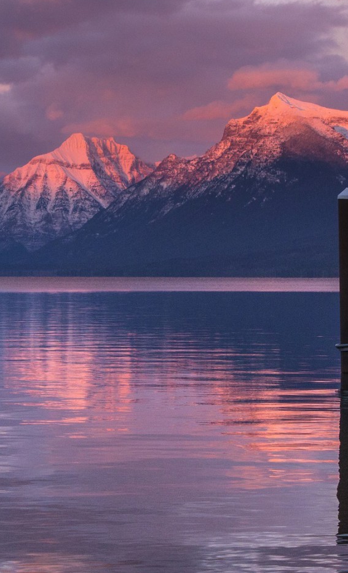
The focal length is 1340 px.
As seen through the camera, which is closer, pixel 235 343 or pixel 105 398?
pixel 105 398

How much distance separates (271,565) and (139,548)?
2.17 metres

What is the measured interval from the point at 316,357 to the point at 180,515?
141 ft

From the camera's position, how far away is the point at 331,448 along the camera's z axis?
3062cm

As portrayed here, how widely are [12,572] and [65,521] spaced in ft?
13.3

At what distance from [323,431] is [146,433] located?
4506mm

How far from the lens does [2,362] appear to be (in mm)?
61566

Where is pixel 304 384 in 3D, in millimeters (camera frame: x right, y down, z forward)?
(4732, 3548, 48747)

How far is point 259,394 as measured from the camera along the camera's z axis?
44704mm

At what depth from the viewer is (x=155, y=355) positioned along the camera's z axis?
216 feet

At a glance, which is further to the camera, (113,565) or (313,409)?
(313,409)

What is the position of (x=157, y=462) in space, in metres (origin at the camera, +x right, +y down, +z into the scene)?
(-0.36, 3.71, 28.29)

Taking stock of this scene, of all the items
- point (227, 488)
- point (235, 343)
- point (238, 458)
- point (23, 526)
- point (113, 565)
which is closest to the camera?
point (113, 565)

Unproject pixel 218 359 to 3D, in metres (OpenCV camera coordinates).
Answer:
(2.07, 3.38, 62.35)

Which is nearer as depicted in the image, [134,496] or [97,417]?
[134,496]

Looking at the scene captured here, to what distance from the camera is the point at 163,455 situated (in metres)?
29.5

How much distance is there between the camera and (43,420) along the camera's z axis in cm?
3731

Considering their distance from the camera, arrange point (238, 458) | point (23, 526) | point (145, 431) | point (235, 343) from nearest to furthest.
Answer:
1. point (23, 526)
2. point (238, 458)
3. point (145, 431)
4. point (235, 343)

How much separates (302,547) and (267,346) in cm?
5494

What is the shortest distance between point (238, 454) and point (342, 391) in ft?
55.7

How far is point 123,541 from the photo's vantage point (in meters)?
19.0

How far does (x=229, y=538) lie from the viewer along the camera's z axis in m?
19.2

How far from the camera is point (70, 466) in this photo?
27669 mm
